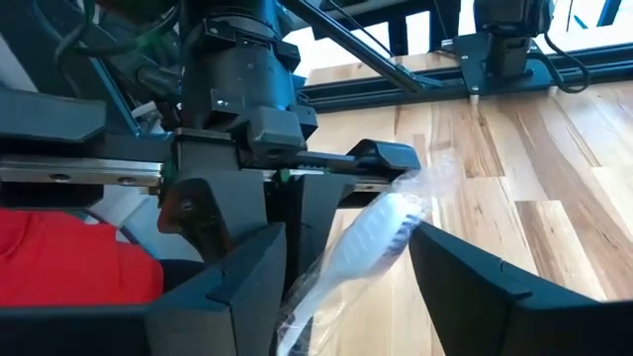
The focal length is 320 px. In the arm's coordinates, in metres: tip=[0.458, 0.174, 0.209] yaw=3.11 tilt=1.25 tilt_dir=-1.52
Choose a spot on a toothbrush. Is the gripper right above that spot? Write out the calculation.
Toothbrush: pixel (370, 246)
Where the gripper would land: (353, 231)
Error right in the image: about 0.005 m
Error up in the image: about -0.009 m
Image right, in the arm's axes = (cos(yaw), sin(yaw)) = (cos(3.11), sin(3.11)) = (-1.000, 0.032)
Image up, in the arm's axes = (-sin(yaw), cos(yaw)) = (-0.032, -1.000)
Move = error right * image right + error up * image up = 0.005 * (-1.000, 0.032) + (-0.009) * (-0.032, -1.000) = (-0.005, 0.009) m
Target = tip + move = (0.458, 0.174) + (-0.005, 0.009) = (0.453, 0.183) m
Distance to move = sqrt((-0.005)^2 + 0.009^2) = 0.010 m
Lined up (within 0.02 m)? 0.010 < 0.02, so yes
